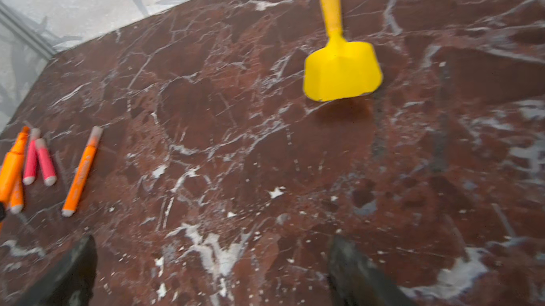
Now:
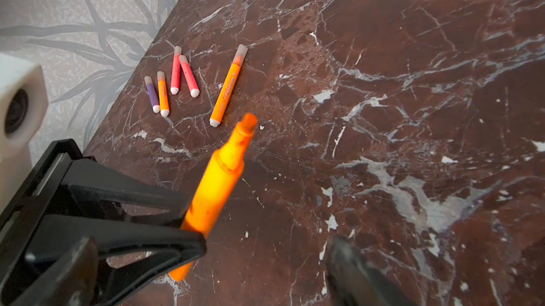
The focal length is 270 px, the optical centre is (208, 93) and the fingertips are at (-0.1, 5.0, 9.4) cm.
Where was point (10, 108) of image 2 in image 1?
out of view
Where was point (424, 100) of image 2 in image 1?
[219, 167]
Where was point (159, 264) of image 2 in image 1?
out of view
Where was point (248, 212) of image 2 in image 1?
[97, 303]
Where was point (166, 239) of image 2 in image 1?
out of view
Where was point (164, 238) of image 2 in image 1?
out of view
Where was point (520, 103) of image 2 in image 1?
[264, 164]
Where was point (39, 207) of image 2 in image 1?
out of view
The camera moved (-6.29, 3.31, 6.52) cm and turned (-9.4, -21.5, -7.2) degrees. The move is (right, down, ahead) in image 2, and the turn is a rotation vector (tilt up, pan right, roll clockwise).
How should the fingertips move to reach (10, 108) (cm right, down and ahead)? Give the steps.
Same point in image 1: out of view, so can't triangulate
Depth by eye ≈ 10.5 cm
Right of the camera = (x - centre x) * depth / focal length = (10 - 208) * 10.5 / 270 = -7.7 cm
Down from the camera = (y - centre y) * depth / focal length = (108 - 93) * 10.5 / 270 = 0.6 cm
From the fingertips = (right, down, depth) - fingertips = (-7.7, 0.6, 10.5) - (-0.1, 5.0, 9.4) = (-7.6, -4.4, 1.1) cm
Is that point where the fingertips would close? no
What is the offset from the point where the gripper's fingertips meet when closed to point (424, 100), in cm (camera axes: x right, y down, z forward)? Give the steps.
Same point in image 1: (219, 167)
Lens distortion: small
With the camera's turn undone = (219, 167) rotated by (9.4, 21.5, 7.2) degrees = (318, 132)
Disparity in x = 318 - 424 = -106 px
Pixels from centre = 318 - 208 = 110 px
Depth = (focal length * move right - pixels from centre * move ahead) / disparity = (270 * (-6.29) - 110 * 6.52) / (-106) = (-1698.3 - 717.2) / (-106) = -2415.5 / (-106) = 22.8 cm
Right of the camera = (x - centre x) * depth / focal length = (424 - 208) * 22.8 / 270 = 18.2 cm
Down from the camera = (y - centre y) * depth / focal length = (100 - 93) * 22.8 / 270 = 0.6 cm
From the fingertips = (right, down, depth) - fingertips = (18.2, 0.6, 22.8) - (-0.1, 5.0, 9.4) = (18.3, -4.4, 13.4) cm
Is that point where the fingertips would close? no
